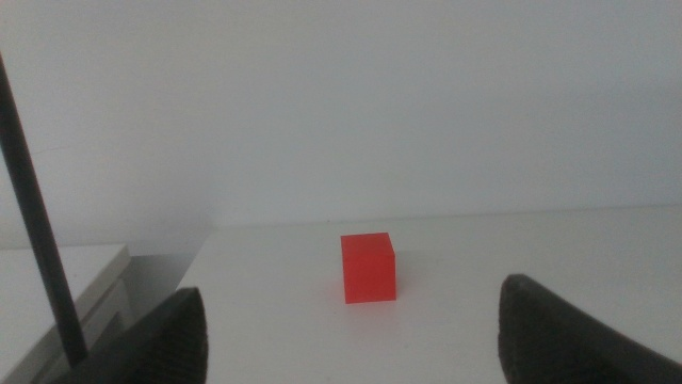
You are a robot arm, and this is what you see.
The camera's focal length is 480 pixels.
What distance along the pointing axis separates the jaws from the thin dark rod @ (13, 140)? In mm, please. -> 279mm from the fingertips.
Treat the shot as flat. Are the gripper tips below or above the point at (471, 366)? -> In the shot, the gripper tips are above the point at (471, 366).
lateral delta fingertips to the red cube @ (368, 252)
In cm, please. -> Roughly 2.2cm to the right for the red cube @ (368, 252).
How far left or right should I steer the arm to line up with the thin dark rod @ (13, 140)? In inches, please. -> Something like 10.4in to the left.
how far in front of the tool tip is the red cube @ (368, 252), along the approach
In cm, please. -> Looks like 31.4cm.
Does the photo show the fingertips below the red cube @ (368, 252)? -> Yes.
